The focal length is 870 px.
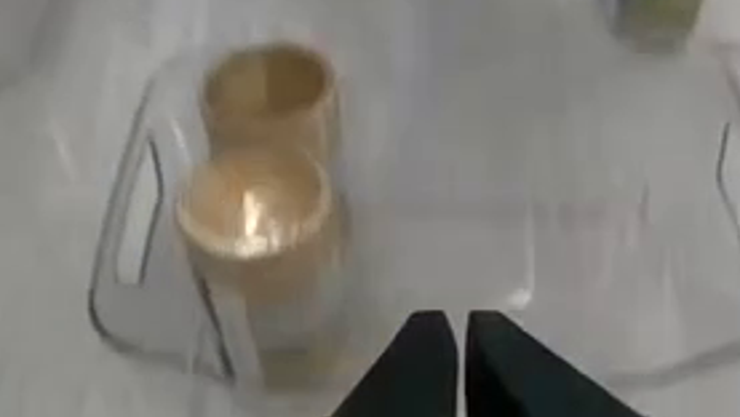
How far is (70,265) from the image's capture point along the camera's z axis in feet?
1.560

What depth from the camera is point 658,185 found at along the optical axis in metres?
0.494

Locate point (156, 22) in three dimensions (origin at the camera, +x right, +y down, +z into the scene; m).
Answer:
(-0.155, -0.135, 0.636)

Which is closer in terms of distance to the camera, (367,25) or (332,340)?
(332,340)

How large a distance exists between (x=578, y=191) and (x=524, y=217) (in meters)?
0.038

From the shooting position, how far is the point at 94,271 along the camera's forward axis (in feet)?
1.533

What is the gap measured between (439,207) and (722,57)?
234mm

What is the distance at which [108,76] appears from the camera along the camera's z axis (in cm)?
59.5

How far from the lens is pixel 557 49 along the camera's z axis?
58.9cm

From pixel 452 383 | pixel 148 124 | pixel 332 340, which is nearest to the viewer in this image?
pixel 452 383

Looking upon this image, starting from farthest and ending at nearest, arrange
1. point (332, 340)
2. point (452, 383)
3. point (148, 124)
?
point (148, 124) → point (332, 340) → point (452, 383)

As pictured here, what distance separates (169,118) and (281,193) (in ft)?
0.792

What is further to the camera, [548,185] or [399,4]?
[399,4]

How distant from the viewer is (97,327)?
1.456 ft

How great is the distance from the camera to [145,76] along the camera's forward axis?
1.944 ft

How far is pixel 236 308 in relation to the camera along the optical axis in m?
0.343

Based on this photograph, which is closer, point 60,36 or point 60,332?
point 60,332

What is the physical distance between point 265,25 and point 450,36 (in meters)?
0.133

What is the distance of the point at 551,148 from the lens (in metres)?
0.520

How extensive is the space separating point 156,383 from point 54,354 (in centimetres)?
5.8

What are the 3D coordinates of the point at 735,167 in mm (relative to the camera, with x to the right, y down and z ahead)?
(214, -24, 501)

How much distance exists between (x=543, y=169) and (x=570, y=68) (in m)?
0.099

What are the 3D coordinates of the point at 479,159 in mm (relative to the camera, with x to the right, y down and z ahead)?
(66, -30, 518)
